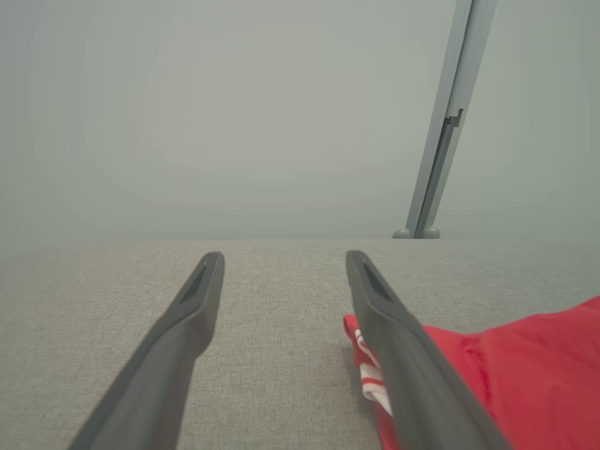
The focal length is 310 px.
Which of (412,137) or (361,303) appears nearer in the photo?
(361,303)

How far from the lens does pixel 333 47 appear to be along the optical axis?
0.56 m

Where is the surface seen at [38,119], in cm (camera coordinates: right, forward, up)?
(-47.6, 53.4, 19.4)

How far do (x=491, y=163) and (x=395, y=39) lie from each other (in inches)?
13.57

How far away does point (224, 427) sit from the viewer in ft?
0.56

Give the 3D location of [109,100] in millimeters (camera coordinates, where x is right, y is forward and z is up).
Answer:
(-342, 541, 224)

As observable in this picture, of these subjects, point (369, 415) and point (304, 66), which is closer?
point (369, 415)

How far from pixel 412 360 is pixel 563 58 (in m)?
0.81

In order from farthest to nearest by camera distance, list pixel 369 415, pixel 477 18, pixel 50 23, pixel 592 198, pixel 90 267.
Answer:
1. pixel 592 198
2. pixel 477 18
3. pixel 50 23
4. pixel 90 267
5. pixel 369 415

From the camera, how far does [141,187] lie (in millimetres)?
614

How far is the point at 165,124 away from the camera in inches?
22.48

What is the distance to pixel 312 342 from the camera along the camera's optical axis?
231 mm

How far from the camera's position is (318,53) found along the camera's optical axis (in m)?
0.56

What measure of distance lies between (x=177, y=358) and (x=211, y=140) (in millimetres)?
582

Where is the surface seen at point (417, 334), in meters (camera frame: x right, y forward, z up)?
(0.028, 0.073, -0.026)

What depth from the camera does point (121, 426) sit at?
0.161ft

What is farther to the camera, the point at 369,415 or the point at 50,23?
the point at 50,23

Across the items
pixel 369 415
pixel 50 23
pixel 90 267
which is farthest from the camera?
pixel 50 23

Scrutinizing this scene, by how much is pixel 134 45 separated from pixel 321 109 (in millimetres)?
344

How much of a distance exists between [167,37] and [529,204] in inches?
33.41

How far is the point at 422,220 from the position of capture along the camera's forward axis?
74.5 centimetres

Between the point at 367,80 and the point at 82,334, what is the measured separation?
23.11 inches

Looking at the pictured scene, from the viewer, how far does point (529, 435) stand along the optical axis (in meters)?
0.14
